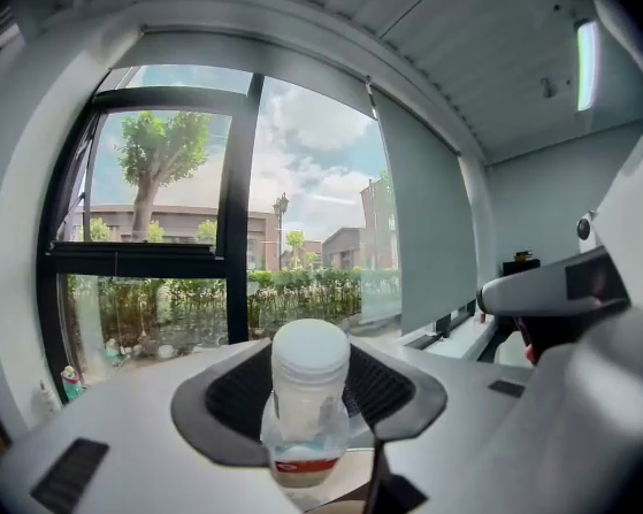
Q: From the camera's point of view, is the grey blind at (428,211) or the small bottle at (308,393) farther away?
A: Between the small bottle at (308,393) and the grey blind at (428,211), the one lying at greater depth is the grey blind.
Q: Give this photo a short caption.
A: Capped bottle by a sunny window
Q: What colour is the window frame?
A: Black
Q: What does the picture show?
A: A wide-angle view of a clear bottle with a white lid on a pale table, in front of a large window looking out on a tree, a hedge and buildings.
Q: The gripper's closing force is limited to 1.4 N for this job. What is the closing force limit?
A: The closing force limit is 1.4 N.
